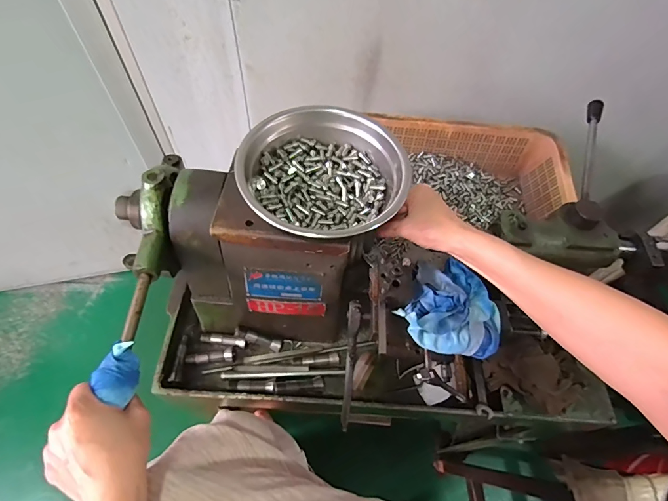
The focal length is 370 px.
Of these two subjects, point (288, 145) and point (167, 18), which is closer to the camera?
point (288, 145)

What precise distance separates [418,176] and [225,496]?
1.980ft

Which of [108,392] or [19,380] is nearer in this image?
[108,392]

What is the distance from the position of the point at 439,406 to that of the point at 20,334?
1.422m

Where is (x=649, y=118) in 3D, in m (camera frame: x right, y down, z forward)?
(0.809, -0.338, 0.953)

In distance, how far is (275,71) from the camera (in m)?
0.755

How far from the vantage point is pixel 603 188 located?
1.149 metres

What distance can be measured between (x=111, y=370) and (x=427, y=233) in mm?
338

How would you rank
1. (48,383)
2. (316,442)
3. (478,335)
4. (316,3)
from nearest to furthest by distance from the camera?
1. (478,335)
2. (316,3)
3. (316,442)
4. (48,383)

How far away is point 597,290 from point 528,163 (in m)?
0.519

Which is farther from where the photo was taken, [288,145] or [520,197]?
[520,197]

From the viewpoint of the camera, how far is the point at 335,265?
452 mm

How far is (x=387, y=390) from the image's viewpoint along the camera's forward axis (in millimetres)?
602

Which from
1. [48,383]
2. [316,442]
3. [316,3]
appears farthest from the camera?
[48,383]

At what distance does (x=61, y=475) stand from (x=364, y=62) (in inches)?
30.14

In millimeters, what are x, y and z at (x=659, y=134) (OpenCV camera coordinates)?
(850, -302, 971)

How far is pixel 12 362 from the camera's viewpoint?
122.3 cm

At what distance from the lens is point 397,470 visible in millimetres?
1116

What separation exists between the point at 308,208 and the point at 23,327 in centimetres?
139.8

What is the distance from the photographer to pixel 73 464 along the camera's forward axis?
0.952 ft

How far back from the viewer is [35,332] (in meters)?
1.274

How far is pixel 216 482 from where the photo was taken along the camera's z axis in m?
0.337

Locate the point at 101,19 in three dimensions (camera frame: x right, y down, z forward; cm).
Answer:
(-41.8, -41.6, 67.0)
